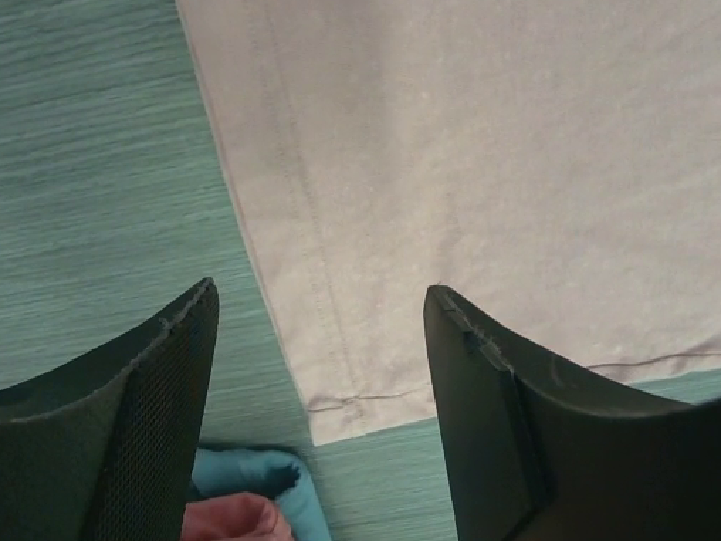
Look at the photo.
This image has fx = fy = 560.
Horizontally, the pink cloth seen at (x=240, y=526) falls on this side of the gripper in the photo: left
As seen in the photo, from the teal cloth seen at (x=274, y=474) the gripper is off to the right.
